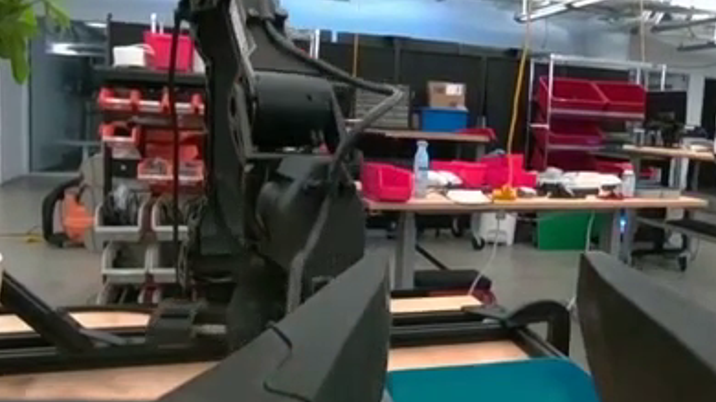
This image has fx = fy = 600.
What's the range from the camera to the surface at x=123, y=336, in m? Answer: Close to 0.703 metres.
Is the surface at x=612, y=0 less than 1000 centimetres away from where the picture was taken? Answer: yes
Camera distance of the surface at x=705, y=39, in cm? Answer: Approximately 525.4 centimetres.
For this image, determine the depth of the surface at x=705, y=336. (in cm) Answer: 6.8 centimetres from the camera.
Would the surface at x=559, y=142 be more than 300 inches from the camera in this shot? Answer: no
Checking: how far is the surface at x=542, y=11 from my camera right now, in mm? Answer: Around 5348 millimetres.
